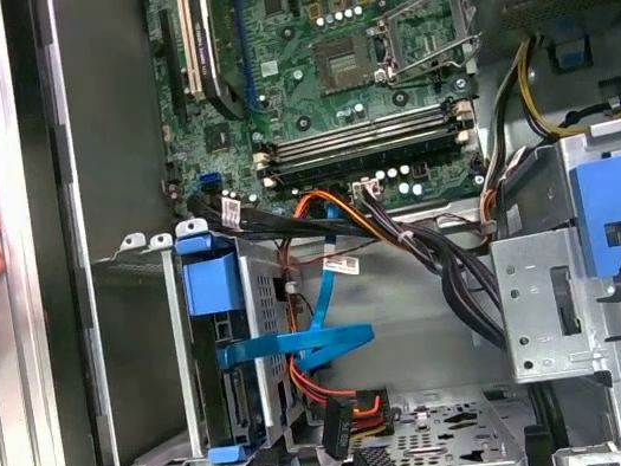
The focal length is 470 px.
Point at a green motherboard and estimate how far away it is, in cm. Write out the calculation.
Position in the image: (286, 95)
Edge pixels: (161, 107), (471, 107)
Span in the image = 471 - 161 = 310 px
Actual span: about 24.9 cm
Distance from the camera = focal length * actual span / span in the image = 470 * 24.9 / 310 = 37.8 cm
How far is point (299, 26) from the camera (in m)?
0.372
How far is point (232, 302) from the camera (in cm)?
23.6
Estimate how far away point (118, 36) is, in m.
0.348
